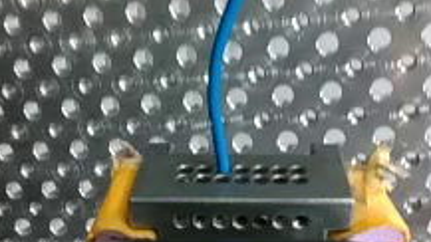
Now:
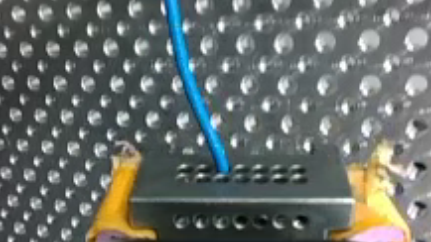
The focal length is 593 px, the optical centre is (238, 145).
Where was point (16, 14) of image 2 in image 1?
out of view
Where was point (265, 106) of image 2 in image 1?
out of view
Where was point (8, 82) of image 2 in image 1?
out of view
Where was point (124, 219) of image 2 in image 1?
on the gripper
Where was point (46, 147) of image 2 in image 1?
out of view
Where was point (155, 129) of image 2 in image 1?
out of view
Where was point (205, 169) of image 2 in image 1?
on the gripper
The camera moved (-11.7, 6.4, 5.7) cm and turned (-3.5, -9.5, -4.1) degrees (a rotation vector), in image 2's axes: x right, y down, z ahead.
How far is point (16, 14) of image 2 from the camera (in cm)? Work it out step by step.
In image 1: out of view, so can't triangulate
Estimated depth ≈ 34.5 cm
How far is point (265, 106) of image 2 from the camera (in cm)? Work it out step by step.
In image 1: out of view, so can't triangulate
Estimated depth ≈ 29.5 cm
